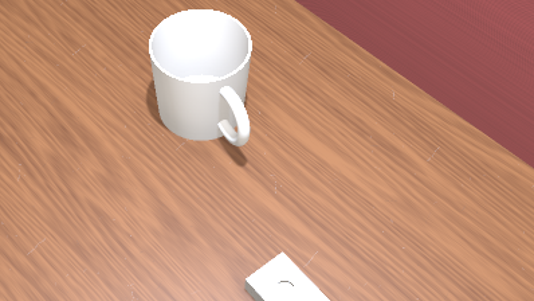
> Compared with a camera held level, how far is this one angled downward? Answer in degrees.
52°
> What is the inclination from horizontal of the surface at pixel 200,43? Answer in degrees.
87°
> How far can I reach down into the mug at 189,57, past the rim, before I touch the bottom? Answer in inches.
2.9 inches
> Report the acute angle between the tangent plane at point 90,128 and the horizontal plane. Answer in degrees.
0°
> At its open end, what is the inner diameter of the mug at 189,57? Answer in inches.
3.1 inches
